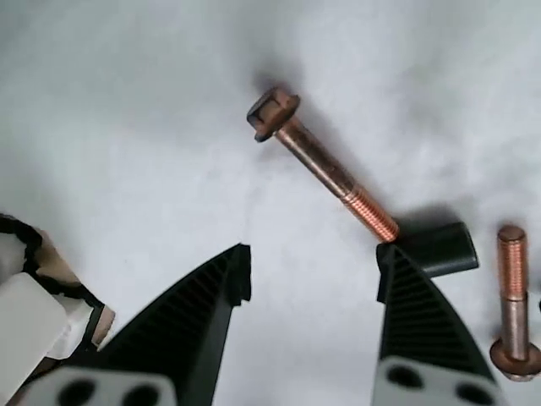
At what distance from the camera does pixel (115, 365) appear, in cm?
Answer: 8.1 centimeters
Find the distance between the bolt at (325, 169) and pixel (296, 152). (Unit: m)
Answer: 0.013 meters
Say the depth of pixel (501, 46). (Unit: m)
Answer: 0.118 meters
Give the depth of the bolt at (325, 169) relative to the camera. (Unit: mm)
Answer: 142 millimeters
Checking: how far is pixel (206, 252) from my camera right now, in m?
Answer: 0.194 meters
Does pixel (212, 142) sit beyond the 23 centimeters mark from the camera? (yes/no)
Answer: no
